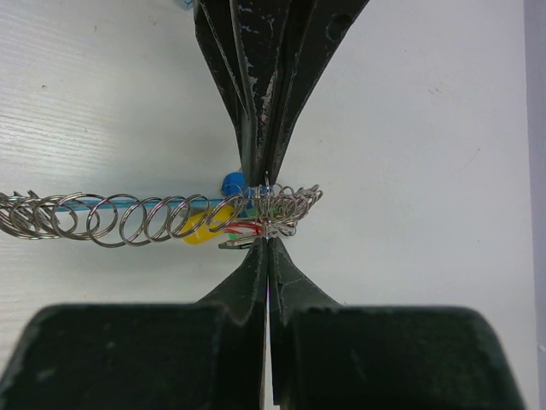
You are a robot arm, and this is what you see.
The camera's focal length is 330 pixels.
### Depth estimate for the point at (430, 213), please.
40.9 centimeters.

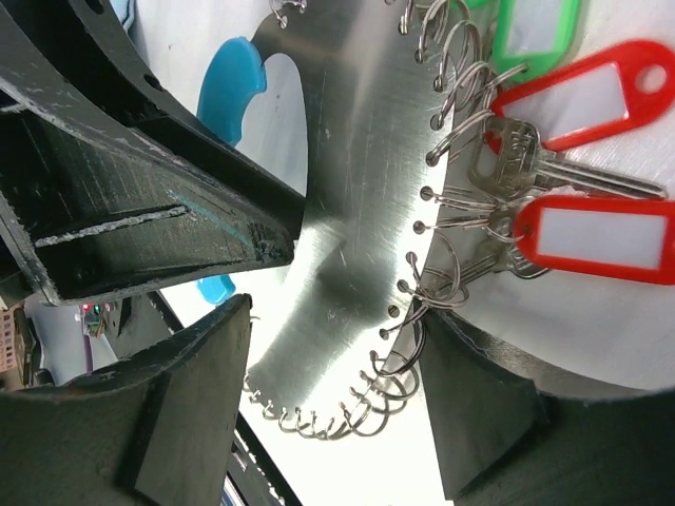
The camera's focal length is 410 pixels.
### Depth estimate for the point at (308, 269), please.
17.7 centimeters.

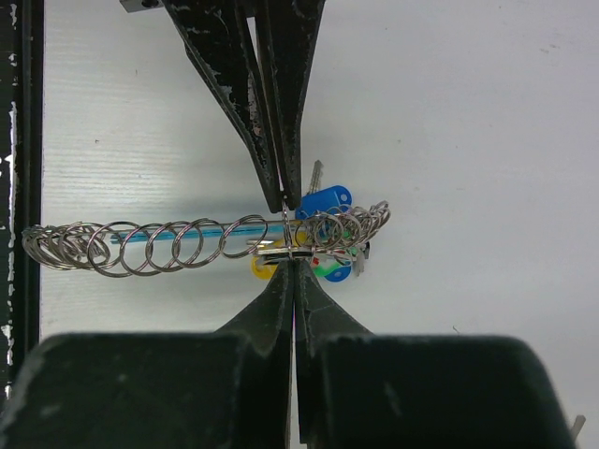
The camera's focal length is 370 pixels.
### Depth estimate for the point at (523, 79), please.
35.4 centimeters.

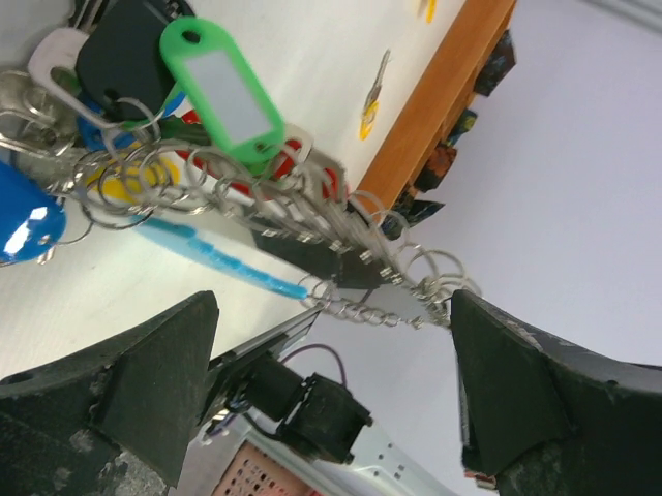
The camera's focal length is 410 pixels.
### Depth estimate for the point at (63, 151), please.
11.2 centimeters.

